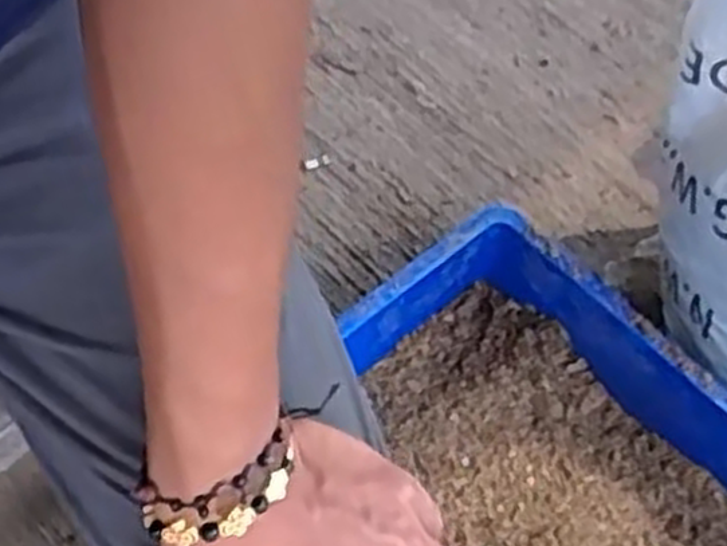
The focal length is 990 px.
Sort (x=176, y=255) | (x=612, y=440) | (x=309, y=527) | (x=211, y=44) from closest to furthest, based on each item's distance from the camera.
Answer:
1. (x=211, y=44)
2. (x=176, y=255)
3. (x=309, y=527)
4. (x=612, y=440)

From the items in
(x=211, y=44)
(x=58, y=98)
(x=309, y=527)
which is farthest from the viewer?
(x=58, y=98)

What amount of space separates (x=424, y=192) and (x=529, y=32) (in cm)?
30.6

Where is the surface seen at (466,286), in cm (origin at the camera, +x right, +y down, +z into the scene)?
(10.3, 1.2, 101.4)

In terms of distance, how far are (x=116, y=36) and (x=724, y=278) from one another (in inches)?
28.13

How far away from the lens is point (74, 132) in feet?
1.280

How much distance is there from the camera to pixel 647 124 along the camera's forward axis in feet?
3.923

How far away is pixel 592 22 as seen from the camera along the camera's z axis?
1.310m

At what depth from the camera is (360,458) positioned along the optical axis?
0.385 meters

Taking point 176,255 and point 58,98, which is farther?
point 58,98

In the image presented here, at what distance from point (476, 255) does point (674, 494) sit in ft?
0.909

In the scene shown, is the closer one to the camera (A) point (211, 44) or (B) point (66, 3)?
(A) point (211, 44)

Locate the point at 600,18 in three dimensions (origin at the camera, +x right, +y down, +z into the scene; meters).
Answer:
(0.316, -0.342, 1.318)

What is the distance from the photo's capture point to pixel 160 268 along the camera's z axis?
0.292 m

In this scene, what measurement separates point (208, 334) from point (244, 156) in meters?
0.059

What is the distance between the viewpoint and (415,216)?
3.593 ft

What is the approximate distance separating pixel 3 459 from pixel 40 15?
0.465 meters

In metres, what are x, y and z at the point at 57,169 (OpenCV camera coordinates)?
(-0.123, -0.041, 0.389)

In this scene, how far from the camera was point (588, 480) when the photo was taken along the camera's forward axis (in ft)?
3.011

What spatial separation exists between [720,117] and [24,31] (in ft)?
1.904

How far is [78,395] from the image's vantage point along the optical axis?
384 millimetres

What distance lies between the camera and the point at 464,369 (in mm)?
969
